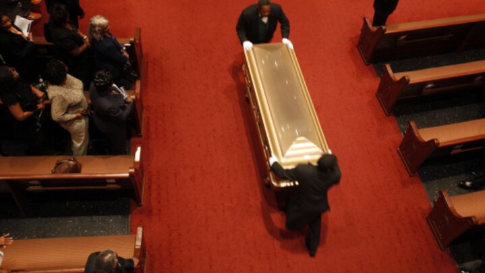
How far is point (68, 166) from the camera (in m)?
3.693
